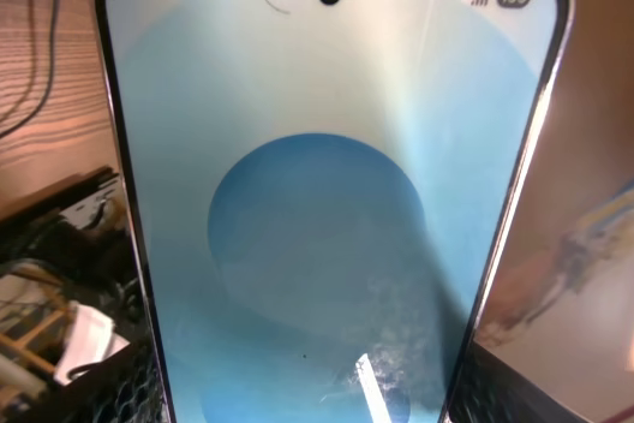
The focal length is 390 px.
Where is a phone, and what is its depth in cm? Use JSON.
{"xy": [327, 119], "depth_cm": 6.3}
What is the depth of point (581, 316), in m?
2.075
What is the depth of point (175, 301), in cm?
8.0
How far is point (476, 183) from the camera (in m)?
0.068
